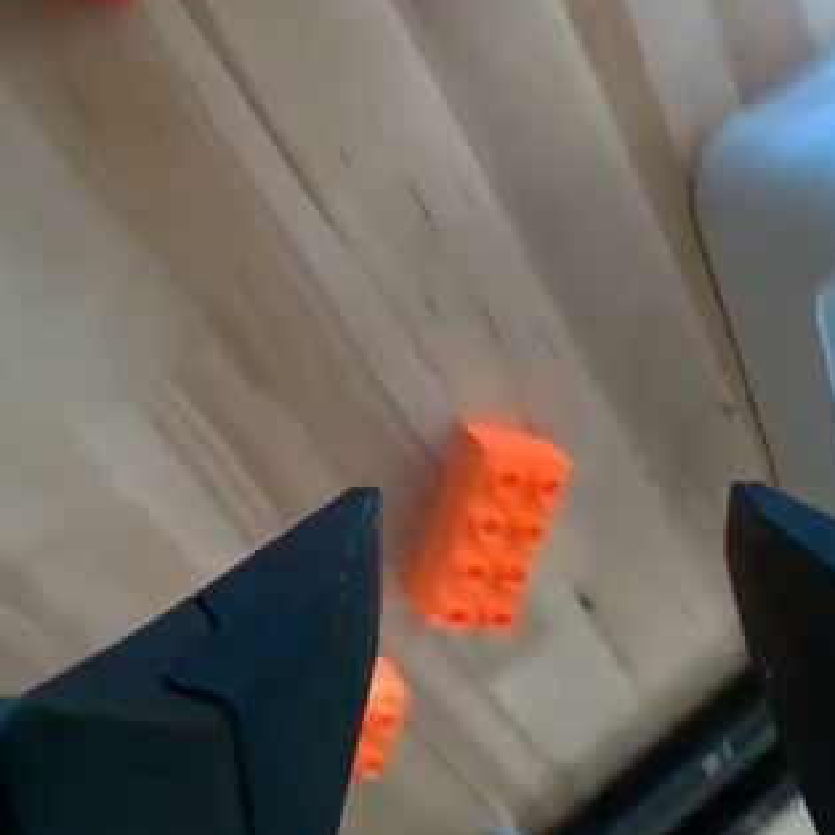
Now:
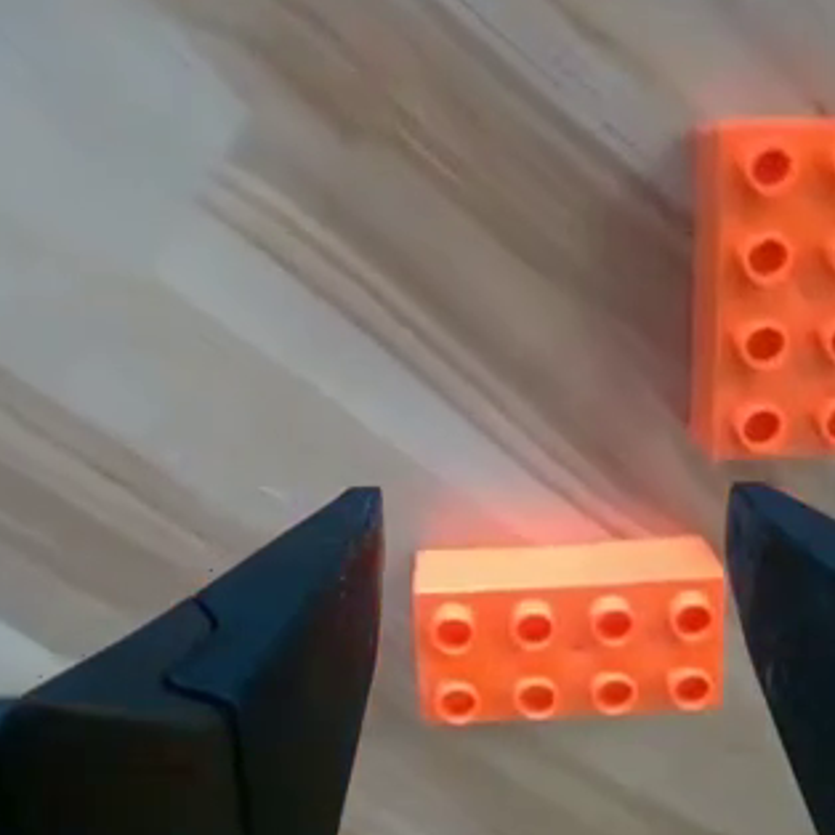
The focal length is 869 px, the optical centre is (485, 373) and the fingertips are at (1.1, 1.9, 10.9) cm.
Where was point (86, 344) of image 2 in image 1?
[3, 481]
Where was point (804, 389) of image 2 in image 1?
[485, 599]
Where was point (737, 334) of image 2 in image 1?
[462, 564]
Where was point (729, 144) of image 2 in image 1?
[490, 458]
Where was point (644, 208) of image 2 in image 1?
[421, 464]
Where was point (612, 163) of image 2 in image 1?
[414, 438]
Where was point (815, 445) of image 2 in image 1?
[480, 628]
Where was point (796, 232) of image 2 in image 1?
[507, 516]
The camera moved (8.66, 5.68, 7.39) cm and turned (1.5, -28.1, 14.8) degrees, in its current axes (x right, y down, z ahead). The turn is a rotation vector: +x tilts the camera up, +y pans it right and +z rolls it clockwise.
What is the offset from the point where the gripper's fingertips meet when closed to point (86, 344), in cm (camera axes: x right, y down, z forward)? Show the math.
In image 1: (3, 481)
Lens distortion: small
With the camera's turn undone = (3, 481) rotated by (-1.5, 28.1, -14.8) degrees = (506, 545)
Parallax in x = 506 - 86 = 420 px
Pixels from centre = 506 - 485 = 21 px
Depth = (focal length × move right - pixels from centre × move ahead) / parallax = (869 × 8.66 - 21 × 7.39) / 420 = (7525.54 - 155.19) / 420 = 7370.35 / 420 = 17.5 cm
Right of the camera = (x - centre x) × depth / focal length = (86 - 485) × 17.5 / 869 = -8.0 cm
Down from the camera = (y - centre y) × depth / focal length = (344 - 373) × 17.5 / 869 = -0.6 cm
Offset = (right, down, depth) - fingertips = (-8.0, -0.6, 17.5) - (1.1, 1.9, 10.9) = (-9.1, -2.5, 6.6) cm
Is that point where the fingertips would close? no
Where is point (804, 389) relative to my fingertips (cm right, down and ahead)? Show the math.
In image 1: (485, 599)
Lens distortion: small
With the camera's turn undone = (485, 599) rotated by (-1.5, 28.1, -14.8) degrees = (1022, 590)
Parallax in x = 1022 - 804 = 218 px
Pixels from centre = 1022 - 485 = 537 px
Depth = (focal length × move right - pixels from centre × move ahead) / parallax = (869 × 8.66 - 537 × 7.39) / 218 = (7525.54 - 3968.43) / 218 = 3557.11 / 218 = 16.3 cm
Right of the camera = (x - centre x) × depth / focal length = (804 - 485) × 16.3 / 869 = 6.0 cm
Down from the camera = (y - centre y) × depth / focal length = (389 - 373) × 16.3 / 869 = 0.3 cm
Offset = (right, down, depth) - fingertips = (6.0, 0.3, 16.3) - (1.1, 1.9, 10.9) = (4.9, -1.6, 5.4) cm
Is that point where the fingertips would close? no
